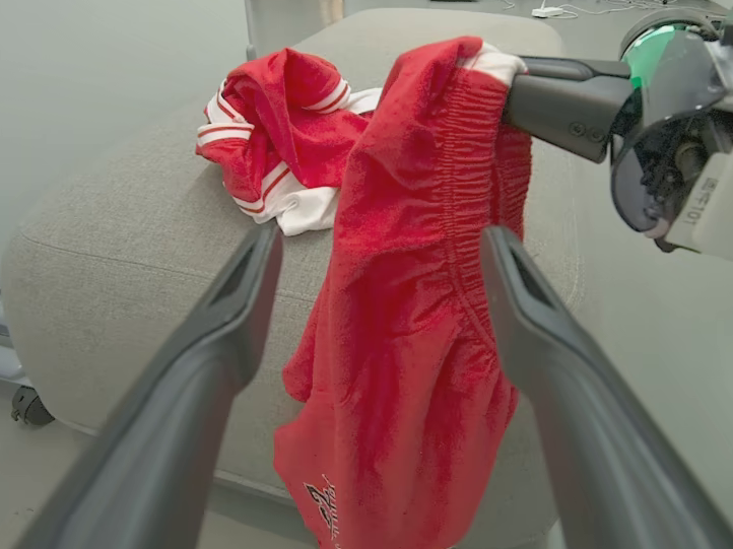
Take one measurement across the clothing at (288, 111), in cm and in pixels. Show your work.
Actual size ≈ 13.6 cm
Edges: (250, 216), (309, 54)
Size in pixels = √((309 − 250)² + (216 − 54)²) = 172 px
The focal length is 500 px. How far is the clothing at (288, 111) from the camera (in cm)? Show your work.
Distance from the camera = focal length × actual size ÷ size in pixels = 500 × 13.6 ÷ 172 = 39.5 cm
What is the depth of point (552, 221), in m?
0.425
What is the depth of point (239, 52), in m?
1.356
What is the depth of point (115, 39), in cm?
91.4
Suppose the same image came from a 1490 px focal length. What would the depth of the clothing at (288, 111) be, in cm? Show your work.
Distance from the camera = focal length × actual size ÷ size in pixels = 1490 × 13.6 ÷ 172 = 117.8 cm
